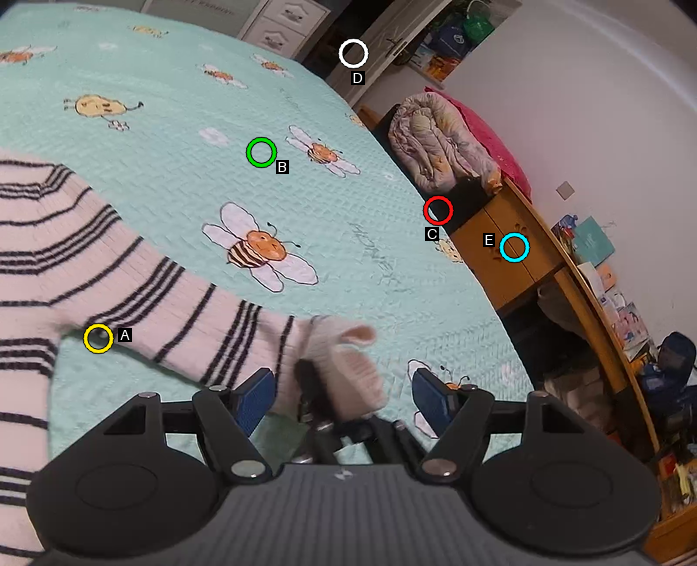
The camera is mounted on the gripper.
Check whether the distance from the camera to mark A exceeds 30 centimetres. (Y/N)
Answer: N
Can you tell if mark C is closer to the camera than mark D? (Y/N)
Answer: Y
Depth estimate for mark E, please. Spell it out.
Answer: One hundred twenty-three centimetres
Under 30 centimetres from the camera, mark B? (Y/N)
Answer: N
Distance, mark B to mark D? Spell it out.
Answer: Two hundred eighty-seven centimetres
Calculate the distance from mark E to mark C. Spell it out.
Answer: Thirty-eight centimetres
